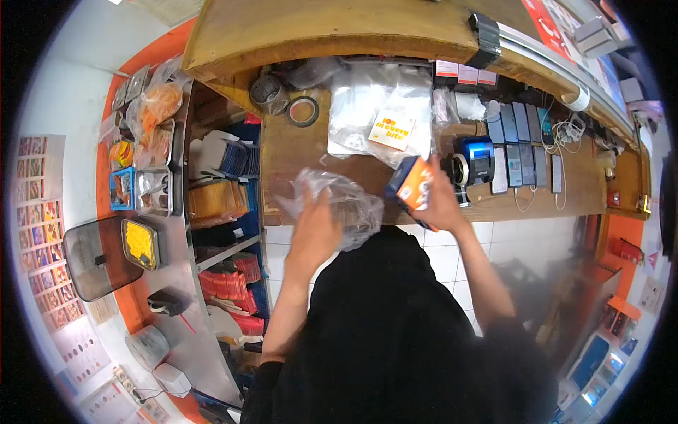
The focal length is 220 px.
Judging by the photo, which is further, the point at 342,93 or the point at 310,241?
the point at 342,93

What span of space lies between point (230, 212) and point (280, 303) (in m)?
1.022

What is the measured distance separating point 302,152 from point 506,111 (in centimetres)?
78.0

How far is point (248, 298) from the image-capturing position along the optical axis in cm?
140.5

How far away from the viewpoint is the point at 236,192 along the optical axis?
1266 mm

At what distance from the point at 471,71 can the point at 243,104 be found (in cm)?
70.4

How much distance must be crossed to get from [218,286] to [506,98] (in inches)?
69.88

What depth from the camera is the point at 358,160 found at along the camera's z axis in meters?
0.667

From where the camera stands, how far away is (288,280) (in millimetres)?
323

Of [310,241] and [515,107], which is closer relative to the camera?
[310,241]

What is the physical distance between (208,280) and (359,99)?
131.6 cm

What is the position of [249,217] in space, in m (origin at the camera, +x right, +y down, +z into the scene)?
(-0.670, 0.075, 1.426)

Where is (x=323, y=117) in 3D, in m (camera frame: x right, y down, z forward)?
(-0.068, -0.283, 0.652)

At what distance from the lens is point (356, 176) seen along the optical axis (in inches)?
26.68

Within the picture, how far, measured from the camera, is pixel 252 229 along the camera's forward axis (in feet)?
4.791

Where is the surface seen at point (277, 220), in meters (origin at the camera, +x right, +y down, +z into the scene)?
(-0.224, 0.048, 0.704)

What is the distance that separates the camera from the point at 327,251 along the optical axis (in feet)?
1.107

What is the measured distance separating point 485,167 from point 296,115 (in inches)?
24.45

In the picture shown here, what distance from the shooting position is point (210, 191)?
110.4cm

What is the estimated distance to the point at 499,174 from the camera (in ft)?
2.067
